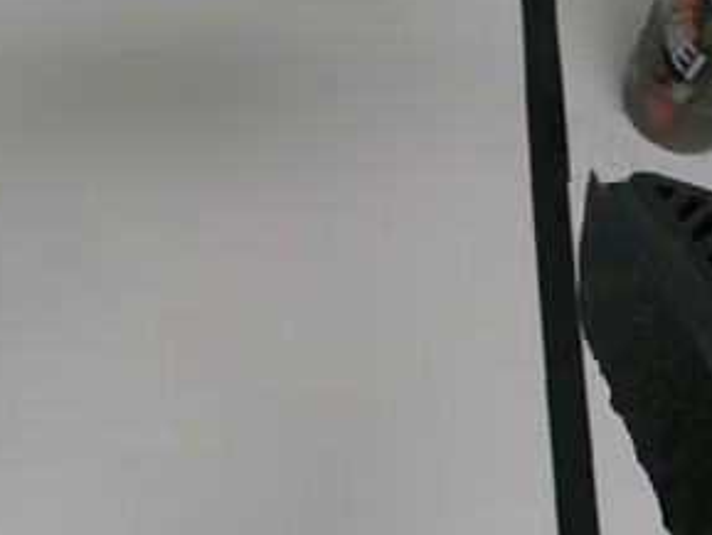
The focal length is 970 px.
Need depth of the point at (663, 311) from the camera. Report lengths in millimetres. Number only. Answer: 94
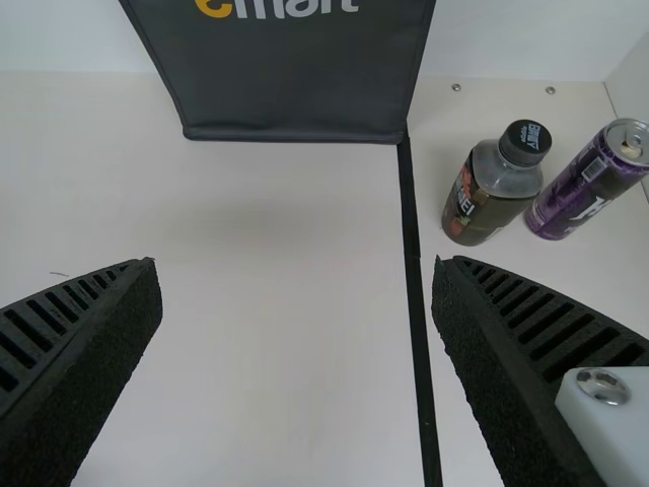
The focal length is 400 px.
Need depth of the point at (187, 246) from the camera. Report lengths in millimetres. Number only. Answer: 476
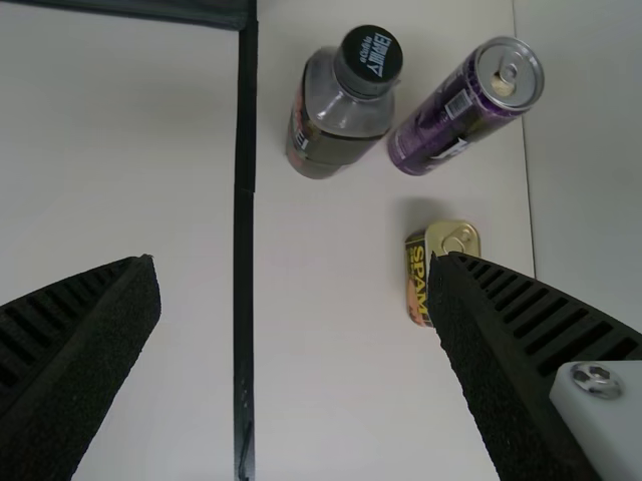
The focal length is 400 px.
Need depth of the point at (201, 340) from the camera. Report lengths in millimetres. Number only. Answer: 348
